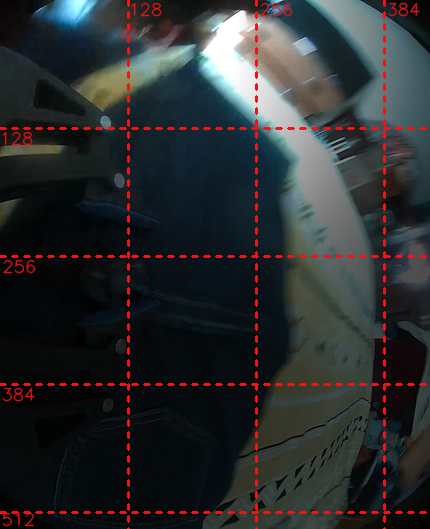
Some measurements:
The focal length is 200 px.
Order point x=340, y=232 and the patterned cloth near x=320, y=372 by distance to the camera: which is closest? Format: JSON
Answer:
{"answer": "patterned cloth near x=320, y=372"}
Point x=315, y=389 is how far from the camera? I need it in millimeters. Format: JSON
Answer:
{"answer_mm": 281}
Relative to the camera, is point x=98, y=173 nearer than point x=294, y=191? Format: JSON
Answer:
{"answer": true}
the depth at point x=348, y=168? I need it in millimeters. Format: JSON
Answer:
{"answer_mm": 1167}
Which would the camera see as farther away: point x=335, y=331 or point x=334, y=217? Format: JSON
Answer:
{"answer": "point x=334, y=217"}
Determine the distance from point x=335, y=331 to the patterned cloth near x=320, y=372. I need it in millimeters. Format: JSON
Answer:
{"answer_mm": 110}
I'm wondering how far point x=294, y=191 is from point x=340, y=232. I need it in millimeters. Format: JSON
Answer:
{"answer_mm": 299}
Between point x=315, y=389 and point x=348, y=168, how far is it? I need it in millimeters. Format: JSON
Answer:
{"answer_mm": 1566}
